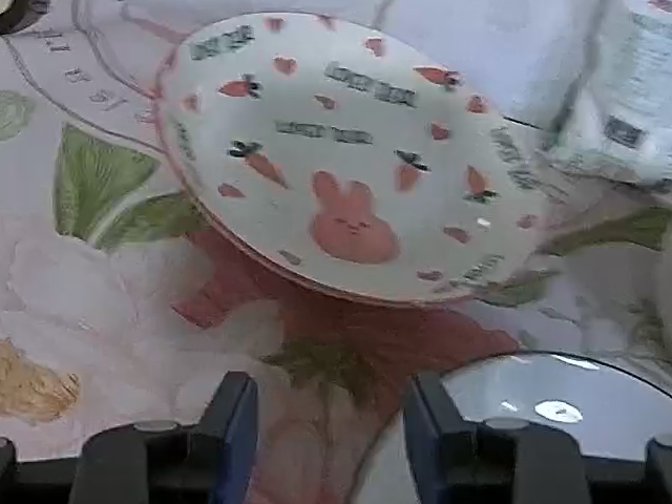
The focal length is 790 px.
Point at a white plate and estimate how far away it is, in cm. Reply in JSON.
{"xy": [345, 159], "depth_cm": 40.7}
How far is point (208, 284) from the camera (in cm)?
33.0
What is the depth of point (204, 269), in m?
0.336
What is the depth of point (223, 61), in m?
0.406
